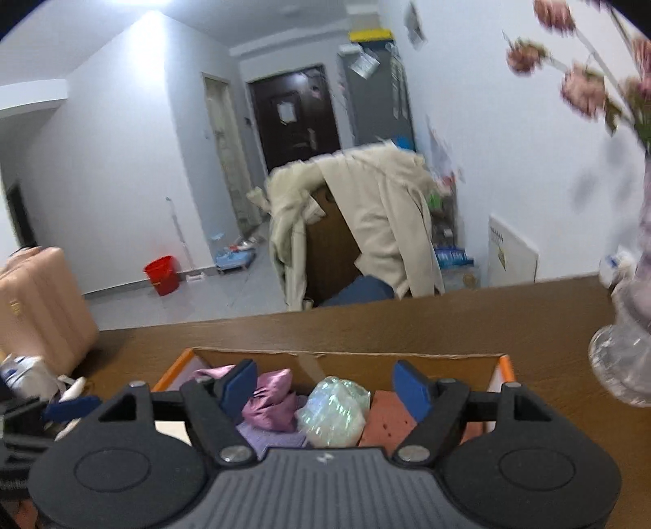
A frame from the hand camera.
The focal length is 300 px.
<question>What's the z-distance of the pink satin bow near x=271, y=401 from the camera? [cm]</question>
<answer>26.1 centimetres</answer>
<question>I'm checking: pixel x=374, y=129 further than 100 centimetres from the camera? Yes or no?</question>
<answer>yes</answer>
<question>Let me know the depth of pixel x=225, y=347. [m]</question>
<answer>0.434 metres</answer>
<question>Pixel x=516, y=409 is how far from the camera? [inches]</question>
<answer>2.9 inches</answer>
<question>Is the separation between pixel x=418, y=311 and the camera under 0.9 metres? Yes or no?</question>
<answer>yes</answer>
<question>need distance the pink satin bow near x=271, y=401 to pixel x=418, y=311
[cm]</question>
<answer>25.6 centimetres</answer>
